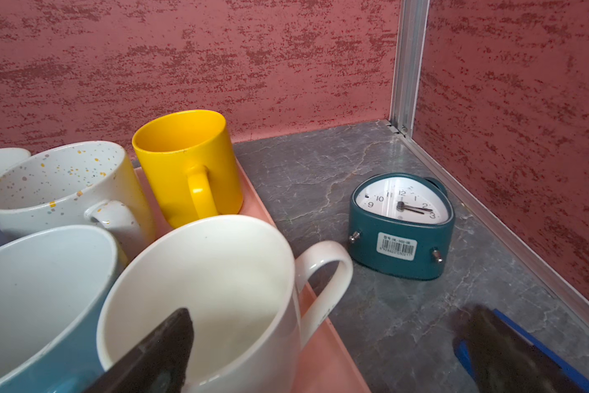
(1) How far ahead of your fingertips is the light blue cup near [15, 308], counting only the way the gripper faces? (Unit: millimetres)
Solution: 40 millimetres
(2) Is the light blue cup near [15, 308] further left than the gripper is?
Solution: yes
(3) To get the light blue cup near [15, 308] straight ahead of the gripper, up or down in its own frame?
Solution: down
